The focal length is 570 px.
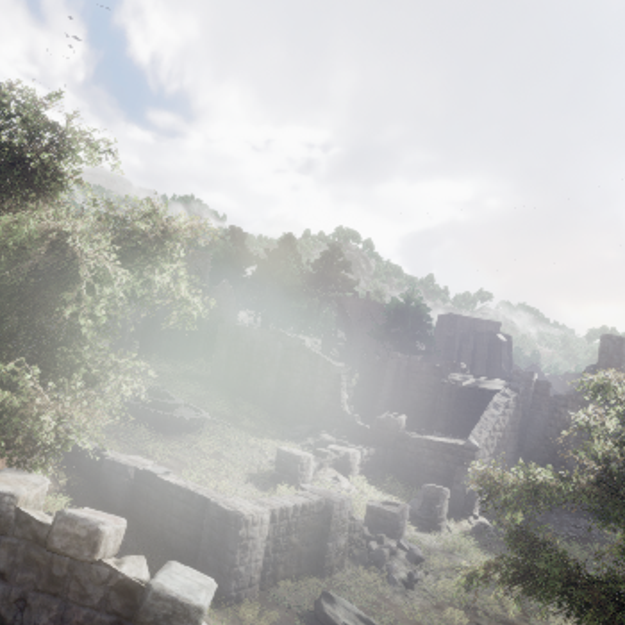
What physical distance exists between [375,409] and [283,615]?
28.7 metres

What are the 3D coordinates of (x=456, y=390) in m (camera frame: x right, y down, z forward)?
(10.30, 5.63, 43.34)

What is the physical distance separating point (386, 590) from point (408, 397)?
26219 millimetres

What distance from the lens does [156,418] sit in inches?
1112

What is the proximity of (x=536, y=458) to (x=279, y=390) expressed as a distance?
1794 centimetres

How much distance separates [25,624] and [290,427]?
31708 mm

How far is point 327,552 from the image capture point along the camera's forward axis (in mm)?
19449

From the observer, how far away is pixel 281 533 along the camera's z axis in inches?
695

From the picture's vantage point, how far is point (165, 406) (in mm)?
29850

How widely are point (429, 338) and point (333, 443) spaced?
810 inches

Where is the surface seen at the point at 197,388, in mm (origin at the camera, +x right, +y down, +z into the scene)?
(-8288, 5367, 40241)

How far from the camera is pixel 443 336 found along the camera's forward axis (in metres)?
67.1

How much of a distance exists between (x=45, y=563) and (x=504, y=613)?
58.0ft

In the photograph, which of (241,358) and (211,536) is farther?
(241,358)

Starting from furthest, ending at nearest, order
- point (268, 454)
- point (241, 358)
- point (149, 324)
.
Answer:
point (149, 324) → point (241, 358) → point (268, 454)

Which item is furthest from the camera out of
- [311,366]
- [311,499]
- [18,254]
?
[311,366]

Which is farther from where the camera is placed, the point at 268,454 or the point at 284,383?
the point at 284,383

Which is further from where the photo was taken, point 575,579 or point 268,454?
point 268,454

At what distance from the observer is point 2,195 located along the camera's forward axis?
368 inches

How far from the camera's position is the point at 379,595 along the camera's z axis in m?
19.6

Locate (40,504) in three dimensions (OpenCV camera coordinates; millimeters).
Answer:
(-3539, 2482, 7252)

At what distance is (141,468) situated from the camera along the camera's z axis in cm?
1874

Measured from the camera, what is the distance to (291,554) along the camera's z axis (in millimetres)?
18238
